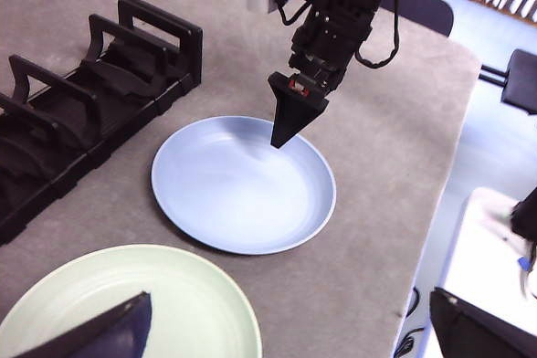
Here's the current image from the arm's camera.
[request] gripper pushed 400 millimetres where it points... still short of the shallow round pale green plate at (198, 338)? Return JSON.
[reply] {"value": false}
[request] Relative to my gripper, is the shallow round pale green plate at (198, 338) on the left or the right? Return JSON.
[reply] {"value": "left"}
